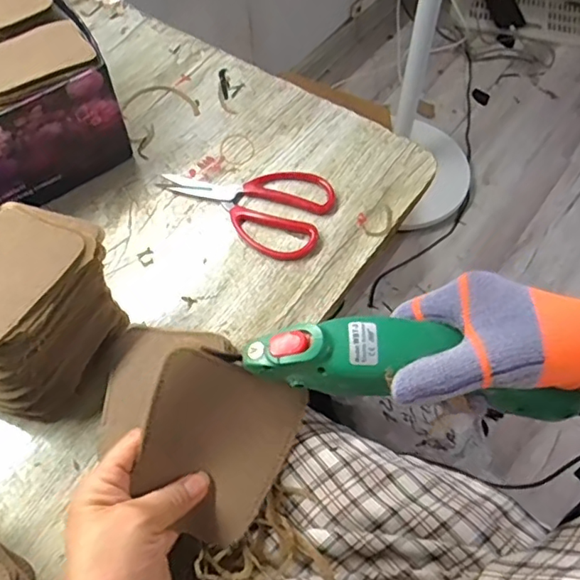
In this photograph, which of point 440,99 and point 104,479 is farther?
point 440,99

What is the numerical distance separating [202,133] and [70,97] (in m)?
0.166

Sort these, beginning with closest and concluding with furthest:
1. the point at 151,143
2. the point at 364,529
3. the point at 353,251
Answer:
the point at 364,529, the point at 353,251, the point at 151,143

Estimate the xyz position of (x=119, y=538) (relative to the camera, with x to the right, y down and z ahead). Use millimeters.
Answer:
(-88, 127, 284)

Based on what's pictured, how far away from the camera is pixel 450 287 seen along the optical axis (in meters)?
0.322

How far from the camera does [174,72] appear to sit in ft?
2.392

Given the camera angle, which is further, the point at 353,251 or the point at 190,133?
the point at 190,133

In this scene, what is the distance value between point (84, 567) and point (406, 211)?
17.39 inches

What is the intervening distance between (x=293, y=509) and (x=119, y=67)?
600 mm

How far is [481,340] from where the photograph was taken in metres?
0.294

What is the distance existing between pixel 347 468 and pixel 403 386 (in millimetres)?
234

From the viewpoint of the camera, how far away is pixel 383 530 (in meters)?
0.461

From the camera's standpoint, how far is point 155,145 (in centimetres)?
65.4

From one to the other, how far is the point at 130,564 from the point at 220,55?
64.7 centimetres

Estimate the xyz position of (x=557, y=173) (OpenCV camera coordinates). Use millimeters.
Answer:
(667, -290, 1384)

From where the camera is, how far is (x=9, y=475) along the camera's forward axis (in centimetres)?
44.8

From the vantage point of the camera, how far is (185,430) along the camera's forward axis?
0.335 m

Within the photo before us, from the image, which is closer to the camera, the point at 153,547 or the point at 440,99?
the point at 153,547

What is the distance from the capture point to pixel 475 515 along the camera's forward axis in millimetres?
468

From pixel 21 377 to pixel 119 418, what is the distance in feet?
0.264

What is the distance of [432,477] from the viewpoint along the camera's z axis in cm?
50.0

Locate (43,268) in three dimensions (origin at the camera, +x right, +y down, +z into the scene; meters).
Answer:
(-0.193, -0.017, 0.432)

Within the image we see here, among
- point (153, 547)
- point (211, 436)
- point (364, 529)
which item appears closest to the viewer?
point (153, 547)
